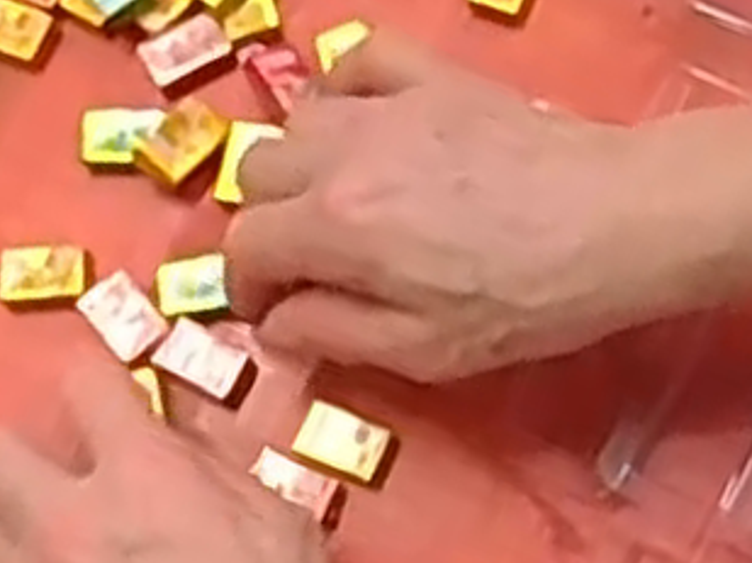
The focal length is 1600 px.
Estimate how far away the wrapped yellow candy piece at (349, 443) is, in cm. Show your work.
Edge pixels: (299, 424), (389, 466)
Real size ≈ 2.9 cm
Size in pixels = √((389 - 299)² + (466 - 424)²) = 99 px
Distance = focal length × real size / size in pixels = 1600 × 2.9 / 99 = 46.9 cm
